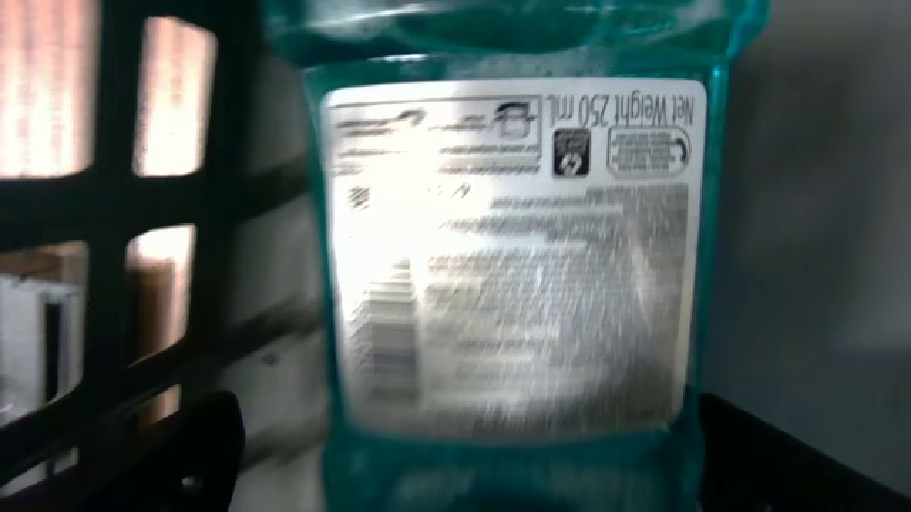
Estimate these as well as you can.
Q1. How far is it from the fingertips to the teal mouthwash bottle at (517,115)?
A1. Close to 0.062 metres.

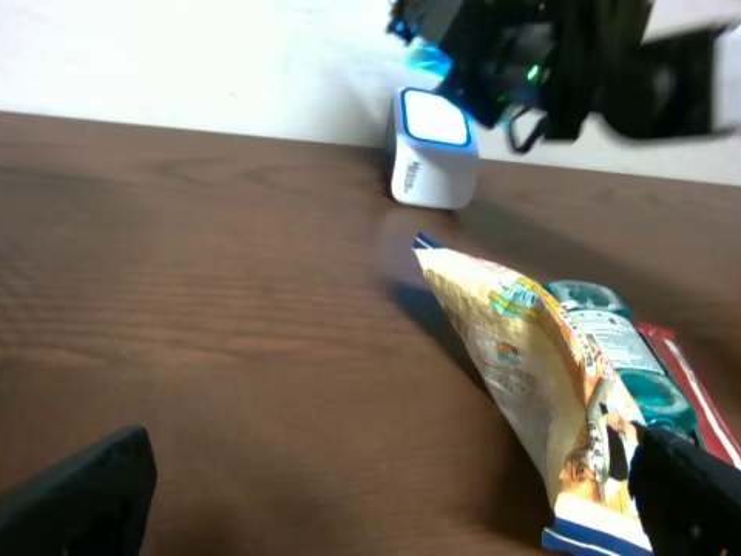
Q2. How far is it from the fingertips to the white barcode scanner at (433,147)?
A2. Close to 0.431 metres.

